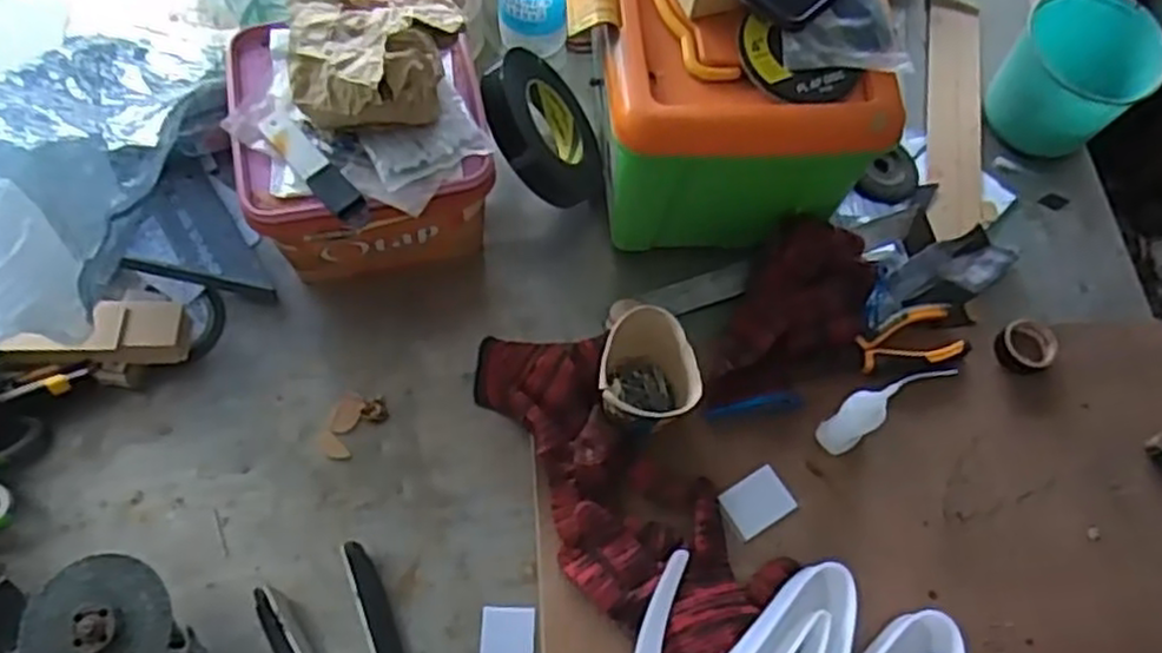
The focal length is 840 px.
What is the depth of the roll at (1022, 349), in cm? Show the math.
Opposite edges: (993, 346), (1059, 346)
Physical span across the line of sight ≈ 5.5 cm
Span in the image = 1059 - 993 = 66 px
Depth = focal length * physical span / span in the image = 840 * 5.5 / 66 = 70.0 cm
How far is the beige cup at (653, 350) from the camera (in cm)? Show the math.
Opposite edges: (651, 305), (652, 424)
Physical span across the line of sight ≈ 9.0 cm
Span in the image = sqrt((652 - 651)^2 + (424 - 305)^2) = 119 px
Depth = focal length * physical span / span in the image = 840 * 9.0 / 119 = 63.5 cm
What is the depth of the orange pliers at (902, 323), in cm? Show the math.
Opposite edges: (861, 363), (968, 343)
Physical span across the line of sight ≈ 9.1 cm
Span in the image = sqrt((968 - 861)^2 + (363 - 343)^2) = 109 px
Depth = focal length * physical span / span in the image = 840 * 9.1 / 109 = 70.1 cm
